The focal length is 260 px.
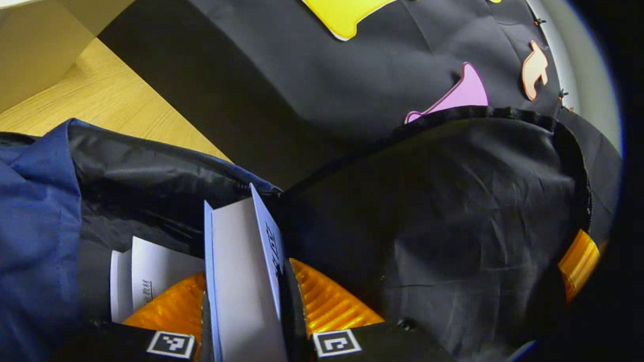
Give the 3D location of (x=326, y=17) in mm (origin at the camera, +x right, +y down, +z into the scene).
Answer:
(32, -331, 369)

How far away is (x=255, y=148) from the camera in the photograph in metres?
0.491

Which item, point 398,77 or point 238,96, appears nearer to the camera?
point 238,96

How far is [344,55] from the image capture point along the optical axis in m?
0.419

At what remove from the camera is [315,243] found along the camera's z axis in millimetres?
167

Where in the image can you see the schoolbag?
(8, 234)

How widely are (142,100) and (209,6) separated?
0.222 metres

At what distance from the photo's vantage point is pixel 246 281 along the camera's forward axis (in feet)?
0.371

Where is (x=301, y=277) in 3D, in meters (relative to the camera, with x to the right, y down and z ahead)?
(-0.008, 0.061, 0.130)

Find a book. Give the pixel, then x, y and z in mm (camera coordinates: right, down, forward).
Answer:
[244, 321], at (-31, 75, 97)

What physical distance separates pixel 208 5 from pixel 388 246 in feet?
1.512

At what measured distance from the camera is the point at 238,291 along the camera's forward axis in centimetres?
10.9

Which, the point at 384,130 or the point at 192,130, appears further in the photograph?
the point at 384,130

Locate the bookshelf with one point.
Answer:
(8,28)

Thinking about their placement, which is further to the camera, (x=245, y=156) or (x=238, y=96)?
(x=245, y=156)

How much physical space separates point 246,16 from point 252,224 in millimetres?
401

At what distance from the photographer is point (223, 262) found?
0.122 m

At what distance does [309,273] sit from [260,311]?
4.1 cm

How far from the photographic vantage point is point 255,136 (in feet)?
1.546

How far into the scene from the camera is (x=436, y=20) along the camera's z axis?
1.372 ft
